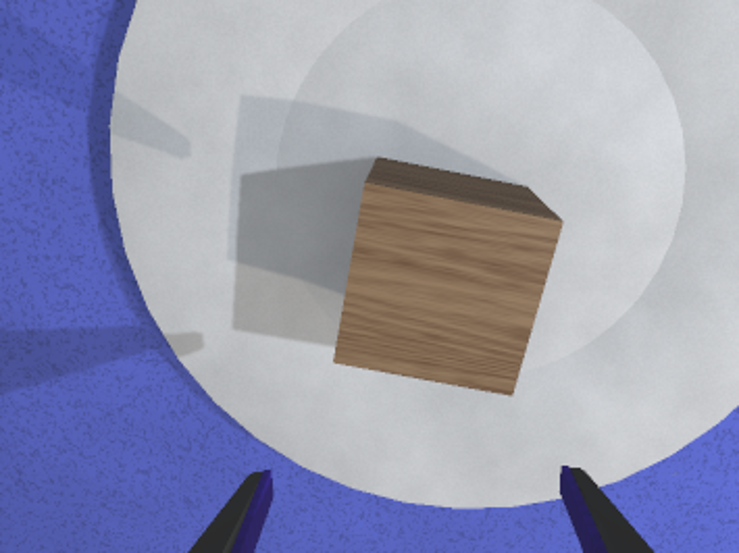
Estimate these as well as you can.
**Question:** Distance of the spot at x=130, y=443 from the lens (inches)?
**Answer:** 9.5

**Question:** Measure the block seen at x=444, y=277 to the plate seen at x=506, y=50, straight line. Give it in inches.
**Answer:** 3.1

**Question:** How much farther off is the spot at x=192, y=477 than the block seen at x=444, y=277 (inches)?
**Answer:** 3.6

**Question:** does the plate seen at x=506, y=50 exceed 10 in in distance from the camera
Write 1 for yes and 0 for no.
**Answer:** 0

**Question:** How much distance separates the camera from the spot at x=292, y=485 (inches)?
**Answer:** 9.5

